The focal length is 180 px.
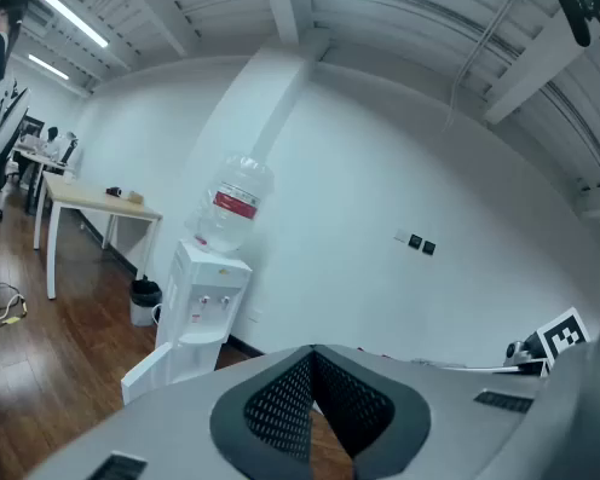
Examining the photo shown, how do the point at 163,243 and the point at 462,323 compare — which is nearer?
the point at 462,323

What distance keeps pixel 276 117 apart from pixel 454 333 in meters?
2.157

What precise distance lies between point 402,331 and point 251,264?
1262 mm

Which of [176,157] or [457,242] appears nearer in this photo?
[457,242]

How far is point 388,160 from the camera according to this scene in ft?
4.063

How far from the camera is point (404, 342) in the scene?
111.8 centimetres

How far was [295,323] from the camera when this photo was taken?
4.228 feet

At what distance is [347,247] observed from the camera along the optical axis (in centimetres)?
125.5

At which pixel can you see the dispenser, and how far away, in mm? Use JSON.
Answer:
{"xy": [207, 298], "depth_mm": 704}

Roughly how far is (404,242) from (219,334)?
4.255 feet

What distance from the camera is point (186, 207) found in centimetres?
123.4

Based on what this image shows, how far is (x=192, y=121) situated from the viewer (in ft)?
5.078

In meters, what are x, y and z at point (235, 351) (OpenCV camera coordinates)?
(-0.549, 0.905, 1.319)

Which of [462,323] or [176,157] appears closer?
[462,323]

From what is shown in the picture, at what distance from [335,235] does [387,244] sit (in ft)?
1.247

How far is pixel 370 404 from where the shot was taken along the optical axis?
0.174 feet

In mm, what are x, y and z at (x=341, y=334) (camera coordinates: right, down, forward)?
(300, 696, 1215)

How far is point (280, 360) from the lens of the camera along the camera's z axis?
0.085 meters
